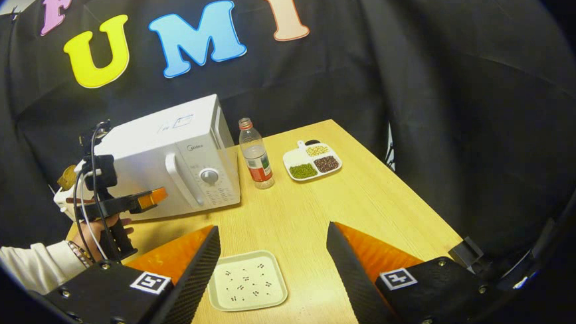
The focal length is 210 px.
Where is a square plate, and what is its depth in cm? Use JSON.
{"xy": [248, 280], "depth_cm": 32.5}
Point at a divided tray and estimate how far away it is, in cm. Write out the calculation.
Pixel: (312, 161)
Opposite edges: (285, 167), (334, 151)
Size in the image = √((334 − 285)² + (167 − 151)²) = 52 px
True size ≈ 16.1 cm
Depth = focal length × true size / size in the image = 210 × 16.1 / 52 = 65.0 cm
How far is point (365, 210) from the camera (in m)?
0.425
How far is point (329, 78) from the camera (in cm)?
77.4
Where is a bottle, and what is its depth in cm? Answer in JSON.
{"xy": [257, 154], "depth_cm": 52.0}
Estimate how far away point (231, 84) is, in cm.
71.7
